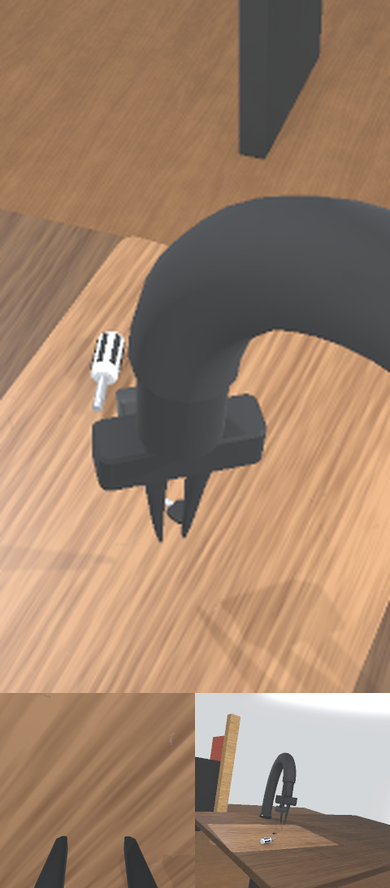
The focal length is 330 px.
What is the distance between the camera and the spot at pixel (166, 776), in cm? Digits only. 13.4
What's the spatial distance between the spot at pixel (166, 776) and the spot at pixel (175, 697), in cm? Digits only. 3.1
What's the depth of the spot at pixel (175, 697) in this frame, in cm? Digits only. 12.0
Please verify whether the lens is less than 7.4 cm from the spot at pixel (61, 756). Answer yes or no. No
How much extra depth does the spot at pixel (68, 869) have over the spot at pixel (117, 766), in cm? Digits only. 2.4
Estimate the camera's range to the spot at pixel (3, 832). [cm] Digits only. 14.9
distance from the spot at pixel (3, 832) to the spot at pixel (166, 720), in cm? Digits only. 8.6
